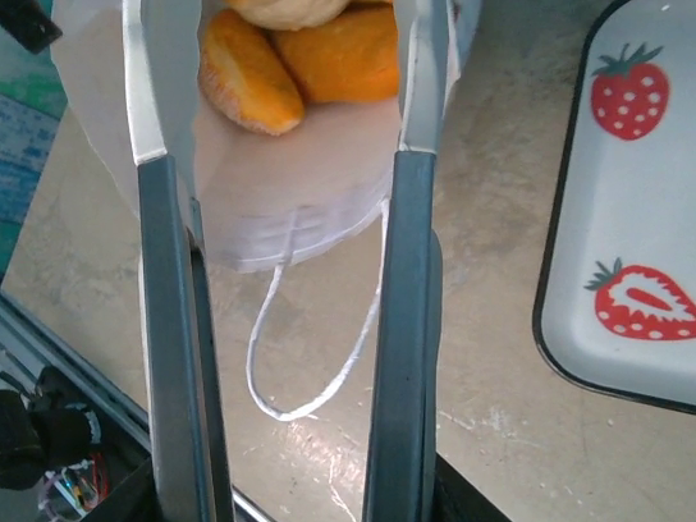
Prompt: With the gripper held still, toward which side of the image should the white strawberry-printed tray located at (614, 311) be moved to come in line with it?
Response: left

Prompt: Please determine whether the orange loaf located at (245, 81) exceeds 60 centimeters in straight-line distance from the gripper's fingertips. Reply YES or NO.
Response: NO

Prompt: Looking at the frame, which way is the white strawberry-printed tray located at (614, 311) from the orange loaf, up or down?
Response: down

